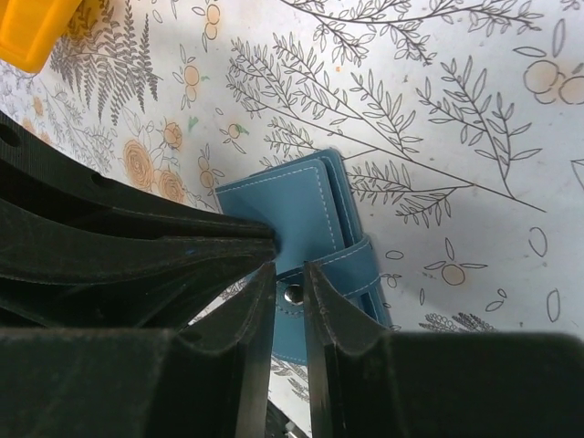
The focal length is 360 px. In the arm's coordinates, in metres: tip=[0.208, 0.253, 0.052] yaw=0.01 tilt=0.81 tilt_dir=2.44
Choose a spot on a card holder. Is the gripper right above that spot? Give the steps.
Card holder: at (301, 196)
Where the gripper would land: (318, 252)
Offset right in the picture ≈ -0.011 m
Offset up in the picture ≈ 0.024 m
Picture right, in the arm's axes = (cos(yaw), sin(yaw)) = (cos(0.01), sin(0.01)) = (1.000, 0.010)
Picture up, in the arm's axes = (-sin(yaw), cos(yaw)) = (-0.010, 1.000)
Move = offset right × picture right + offset up × picture up = -0.011 × (1.000, 0.010) + 0.024 × (-0.010, 1.000) = (-0.011, 0.024) m
New position = tip + move = (0.208, 0.253) + (-0.011, 0.024) = (0.197, 0.277) m
Distance to move = √((-0.011)² + 0.024²) = 0.026 m
Lined up (within 0.02 m)? 0.026 ≥ 0.02, so no
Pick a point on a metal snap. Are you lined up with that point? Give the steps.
Metal snap: at (293, 294)
Where the gripper would land: (318, 252)
Offset right in the picture ≈ -0.008 m
Offset up in the picture ≈ -0.022 m
Picture right, in the arm's axes = (cos(yaw), sin(yaw)) = (cos(0.01), sin(0.01)) = (1.000, 0.010)
Picture up, in the arm's axes = (-sin(yaw), cos(yaw)) = (-0.010, 1.000)
Move = offset right × picture right + offset up × picture up = -0.008 × (1.000, 0.010) + (-0.022) × (-0.010, 1.000) = (-0.008, -0.022) m
New position = tip + move = (0.208, 0.253) + (-0.008, -0.022) = (0.200, 0.231) m
Distance to move = √((-0.008)² + (-0.022)²) = 0.023 m
Lined up (within 0.02 m)? 0.023 ≥ 0.02, so no
